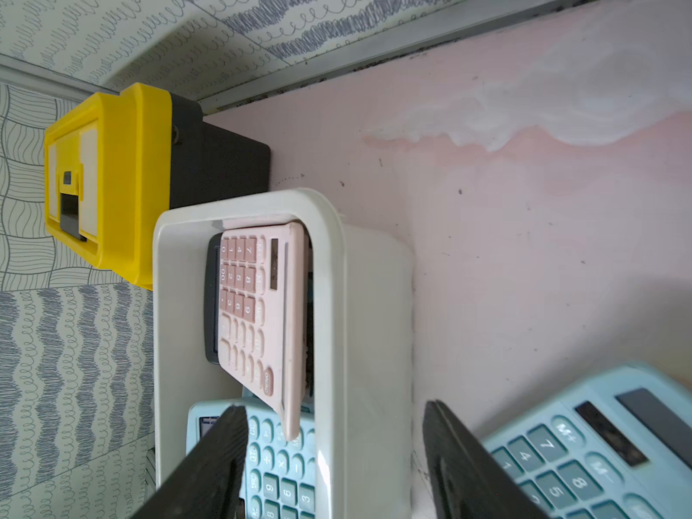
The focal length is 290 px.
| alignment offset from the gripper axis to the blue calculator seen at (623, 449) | 156 millimeters to the right, then 70 millimeters down |
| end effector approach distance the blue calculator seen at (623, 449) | 35 millimeters |
